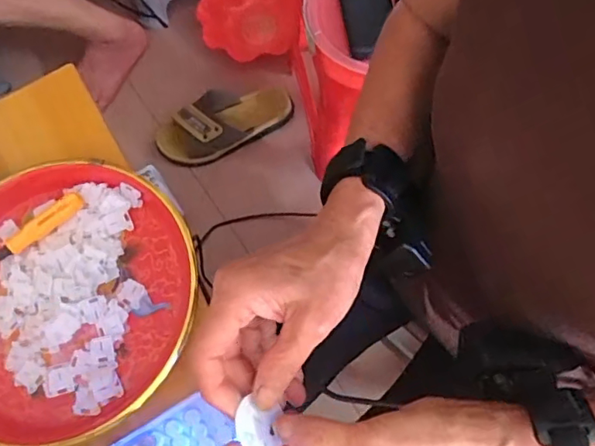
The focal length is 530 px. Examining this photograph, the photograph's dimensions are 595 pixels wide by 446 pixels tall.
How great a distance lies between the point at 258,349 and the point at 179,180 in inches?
28.28

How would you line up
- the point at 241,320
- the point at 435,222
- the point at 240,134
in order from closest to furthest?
1. the point at 241,320
2. the point at 435,222
3. the point at 240,134

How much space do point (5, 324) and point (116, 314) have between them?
9.0 cm

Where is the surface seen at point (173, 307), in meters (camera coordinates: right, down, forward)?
(-0.100, 0.067, 0.435)

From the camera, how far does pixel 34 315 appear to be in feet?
1.439

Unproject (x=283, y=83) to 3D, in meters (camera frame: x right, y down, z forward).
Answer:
(-0.029, -0.281, 1.056)

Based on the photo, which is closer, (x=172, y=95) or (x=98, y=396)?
(x=98, y=396)

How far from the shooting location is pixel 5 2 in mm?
822

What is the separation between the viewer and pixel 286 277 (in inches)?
11.41

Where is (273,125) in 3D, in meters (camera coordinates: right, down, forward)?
(-0.046, -0.189, 1.025)

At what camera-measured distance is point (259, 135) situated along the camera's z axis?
40.81 inches

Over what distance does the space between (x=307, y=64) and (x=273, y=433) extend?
2.921 feet

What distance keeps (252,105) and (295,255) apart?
2.630 feet

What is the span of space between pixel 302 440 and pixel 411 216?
0.159 m

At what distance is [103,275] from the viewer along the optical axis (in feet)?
1.460

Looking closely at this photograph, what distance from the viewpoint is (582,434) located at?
28.4 centimetres

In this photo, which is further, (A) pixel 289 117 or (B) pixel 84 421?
(A) pixel 289 117

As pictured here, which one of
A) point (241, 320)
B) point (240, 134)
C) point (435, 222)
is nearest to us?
point (241, 320)

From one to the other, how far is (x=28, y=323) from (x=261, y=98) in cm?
71.2

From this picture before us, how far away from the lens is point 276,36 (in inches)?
44.54

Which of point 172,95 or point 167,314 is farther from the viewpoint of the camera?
point 172,95

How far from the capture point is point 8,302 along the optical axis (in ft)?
1.466

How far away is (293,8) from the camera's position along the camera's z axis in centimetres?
112.7
